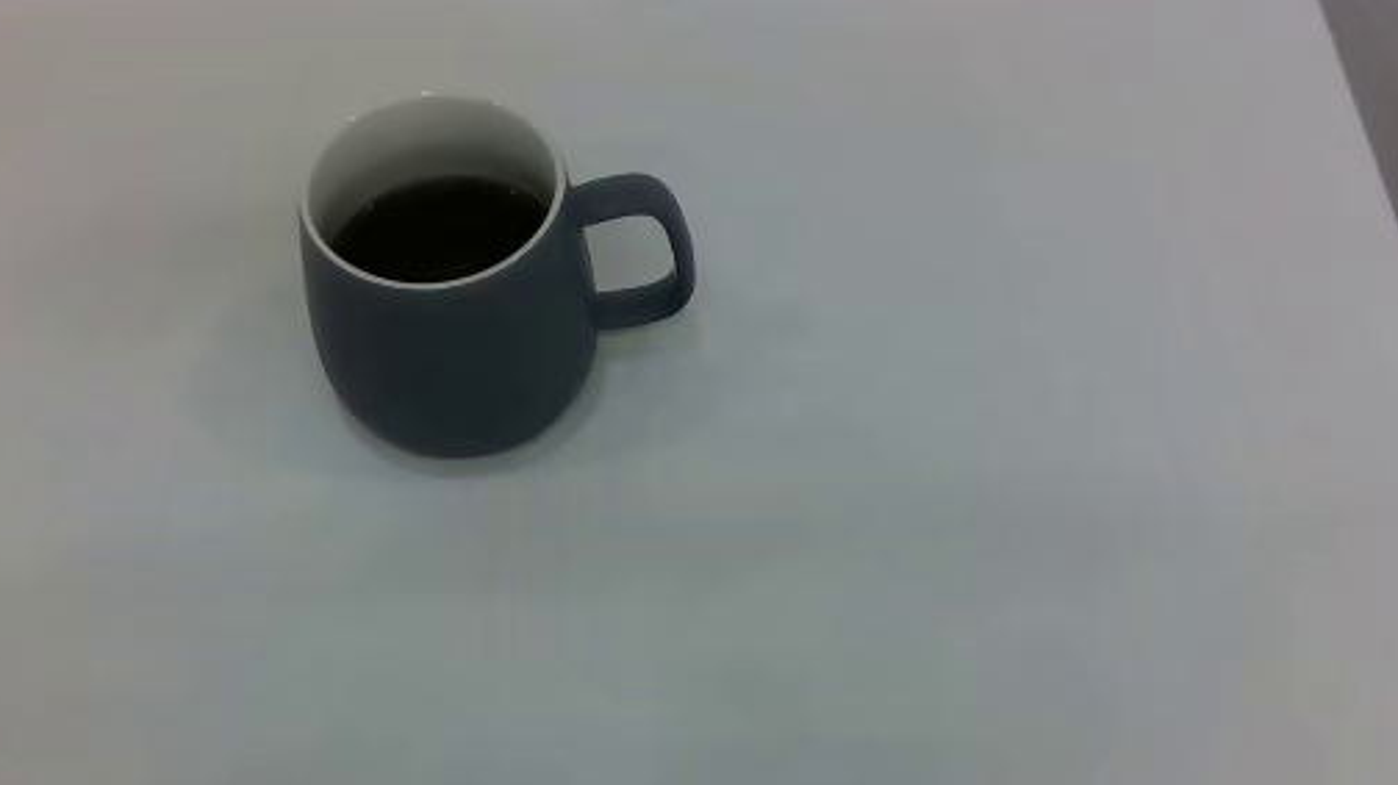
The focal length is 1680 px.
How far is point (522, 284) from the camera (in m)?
0.520
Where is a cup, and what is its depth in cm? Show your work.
Position in the image: (439, 342)
Opposite edges: (352, 125), (584, 383)
Size in the image = sqrt((584 - 352)**2 + (383 - 125)**2) = 347 px
Real size ~ 11.3 cm
Distance from the camera = focal length * real size / size in the image = 1680 * 11.3 / 347 = 54.7 cm
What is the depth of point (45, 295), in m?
0.613
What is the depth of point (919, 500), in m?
0.561
